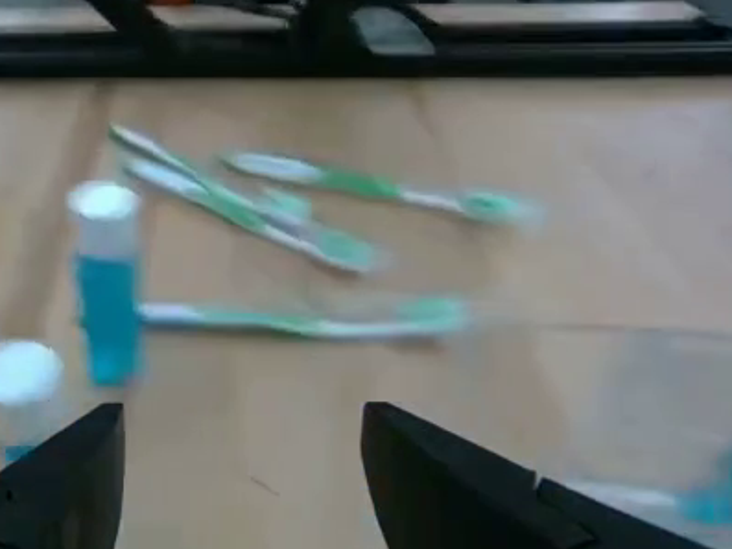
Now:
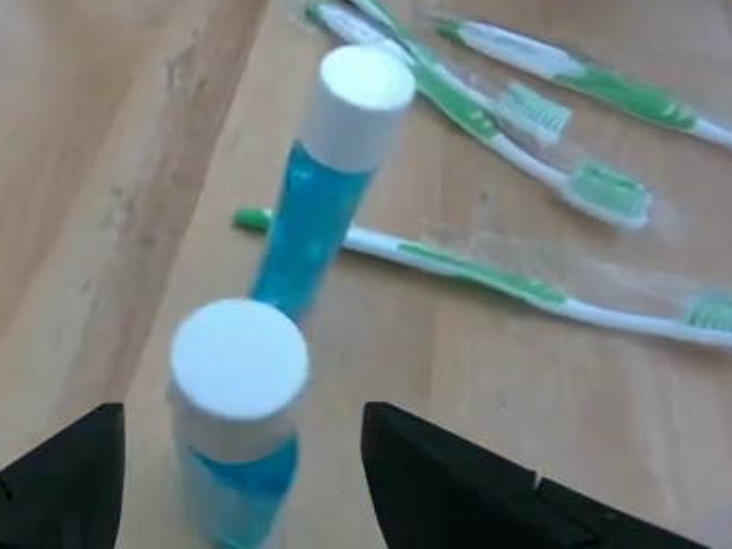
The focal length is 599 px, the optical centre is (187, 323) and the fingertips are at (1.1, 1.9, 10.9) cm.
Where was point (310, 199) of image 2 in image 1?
[97, 287]
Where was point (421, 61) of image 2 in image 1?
[209, 188]
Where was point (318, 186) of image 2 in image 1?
[98, 277]
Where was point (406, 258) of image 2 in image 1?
[204, 320]
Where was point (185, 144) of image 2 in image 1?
[38, 273]
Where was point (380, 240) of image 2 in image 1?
[183, 312]
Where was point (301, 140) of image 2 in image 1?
[79, 249]
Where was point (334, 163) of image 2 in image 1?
[98, 258]
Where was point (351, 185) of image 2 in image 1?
[118, 271]
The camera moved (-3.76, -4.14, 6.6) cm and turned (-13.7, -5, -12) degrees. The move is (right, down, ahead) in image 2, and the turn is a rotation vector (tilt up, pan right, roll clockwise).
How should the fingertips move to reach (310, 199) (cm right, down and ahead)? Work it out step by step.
Same point in image 1: (97, 287)
Lens distortion: small
Corrected for the turn = (97, 287) rotated by (13.7, 5, 12) degrees = (172, 127)
Shift in x = 172 - 310 = -138 px
Pixels from centre = 172 - 187 = -15 px
Depth = (focal length * move right - pixels from centre * move ahead) / shift = (599 * (-3.76) - (-15) * 6.6) / (-138) = (-2252.24 - (-99)) / (-138) = -2153.24 / (-138) = 15.6 cm
Right of the camera = (x - centre x) * depth / focal length = (310 - 187) * 15.6 / 599 = 3.2 cm
Down from the camera = (y - centre y) * depth / focal length = (199 - 323) * 15.6 / 599 = -3.2 cm
From the fingertips = (right, down, depth) - fingertips = (3.2, -3.2, 15.6) - (1.1, 1.9, 10.9) = (2.1, -5.1, 4.7) cm
Between the fingers? no
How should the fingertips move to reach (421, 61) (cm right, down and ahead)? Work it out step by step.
Same point in image 1: (209, 188)
Lens distortion: small
Corrected for the turn = (209, 188) rotated by (13.7, 5, 12) degrees = (312, 39)
Shift in x = 312 - 421 = -109 px
Pixels from centre = 312 - 187 = 125 px
Depth = (focal length * move right - pixels from centre * move ahead) / shift = (599 * (-3.76) - 125 * 6.6) / (-109) = (-2252.24 - 825) / (-109) = -3077.24 / (-109) = 28.2 cm
Right of the camera = (x - centre x) * depth / focal length = (421 - 187) * 28.2 / 599 = 11.0 cm
Down from the camera = (y - centre y) * depth / focal length = (61 - 323) * 28.2 / 599 = -12.3 cm
From the fingertips = (right, down, depth) - fingertips = (11.0, -12.3, 28.2) - (1.1, 1.9, 10.9) = (9.9, -14.2, 17.3) cm
Between the fingers? no
